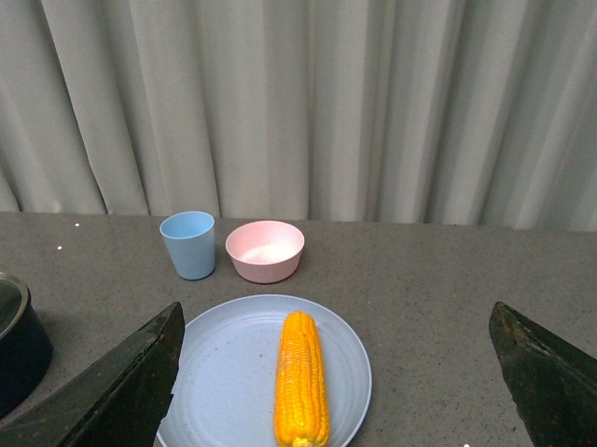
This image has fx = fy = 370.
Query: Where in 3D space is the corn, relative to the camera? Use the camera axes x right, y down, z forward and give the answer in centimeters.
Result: (0.2, 16.1, 31.8)
